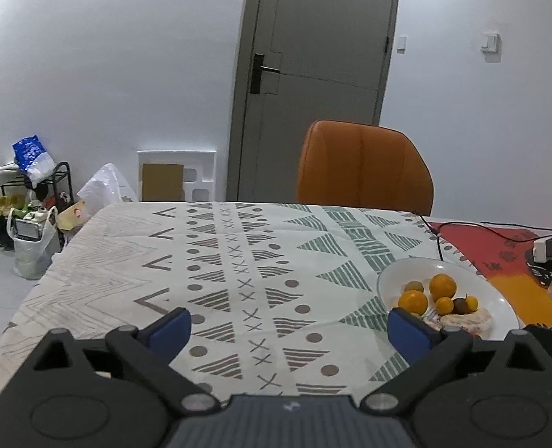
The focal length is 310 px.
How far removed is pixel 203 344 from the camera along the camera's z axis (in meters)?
0.30

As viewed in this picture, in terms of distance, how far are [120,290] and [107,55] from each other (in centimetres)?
164.6

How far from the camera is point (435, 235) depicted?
59.0 centimetres

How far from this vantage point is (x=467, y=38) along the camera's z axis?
1.00 meters

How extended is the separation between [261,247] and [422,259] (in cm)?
24.7

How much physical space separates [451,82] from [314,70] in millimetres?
787

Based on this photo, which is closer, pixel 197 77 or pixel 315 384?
pixel 315 384

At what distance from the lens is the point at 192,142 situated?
1.72 m

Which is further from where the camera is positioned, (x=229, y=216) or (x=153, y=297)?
(x=229, y=216)

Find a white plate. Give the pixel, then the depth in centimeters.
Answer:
(402, 275), 40.7 centimeters

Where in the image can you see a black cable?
(491, 230)

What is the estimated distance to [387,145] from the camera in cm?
94.2

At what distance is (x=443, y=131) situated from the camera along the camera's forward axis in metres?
1.25

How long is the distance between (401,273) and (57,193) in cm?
191.2

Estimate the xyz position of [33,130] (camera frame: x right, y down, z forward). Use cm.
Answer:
(-151.4, -59.3, 144.9)

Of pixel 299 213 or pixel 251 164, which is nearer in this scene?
pixel 299 213

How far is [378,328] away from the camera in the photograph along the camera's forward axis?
34.6cm

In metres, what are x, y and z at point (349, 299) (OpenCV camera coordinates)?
(0.095, 0.098, 0.391)

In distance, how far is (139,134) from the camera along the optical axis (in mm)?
1634
